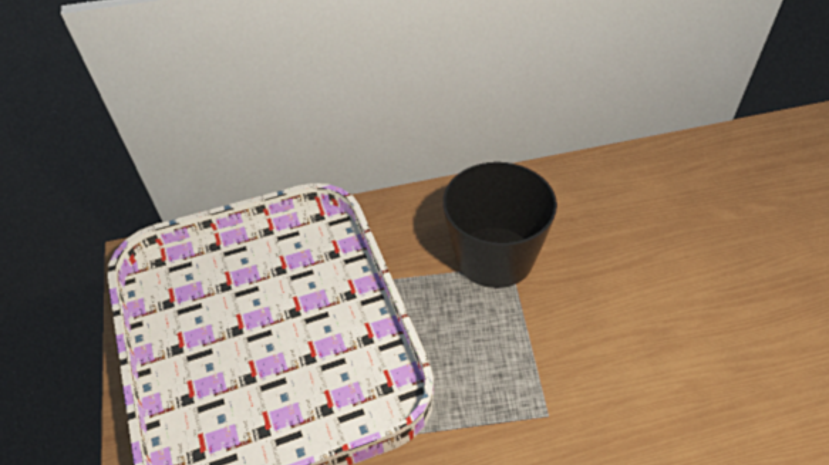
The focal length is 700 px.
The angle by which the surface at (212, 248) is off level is 0°.
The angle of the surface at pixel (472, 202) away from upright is 9°.
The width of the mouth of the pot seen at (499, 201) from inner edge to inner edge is 12.4cm.
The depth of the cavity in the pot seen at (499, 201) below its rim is 9.8cm.
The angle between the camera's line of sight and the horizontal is 49°.
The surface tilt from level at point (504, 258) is 81°.
